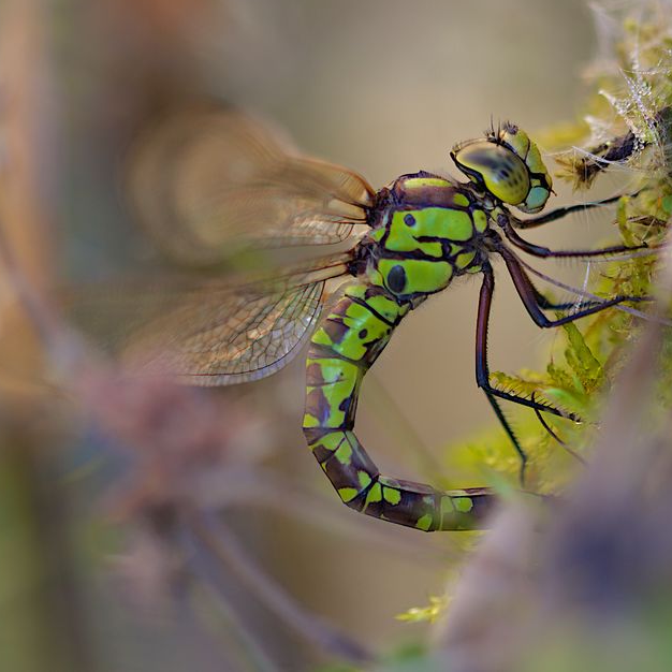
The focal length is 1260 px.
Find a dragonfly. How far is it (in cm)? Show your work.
Position in the image: (345, 286)
Edge pixels: (139, 213), (641, 298)
Size in pixels = √((641 − 139)² + (298 − 213)²) = 509 px
Physical size ≈ 6.3 cm
Depth = focal length × physical size ÷ size in pixels = 1260 × 6.3 ÷ 509 = 15.6 cm
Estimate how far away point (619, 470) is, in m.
0.091
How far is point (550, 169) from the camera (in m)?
0.144
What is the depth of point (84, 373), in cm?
19.2
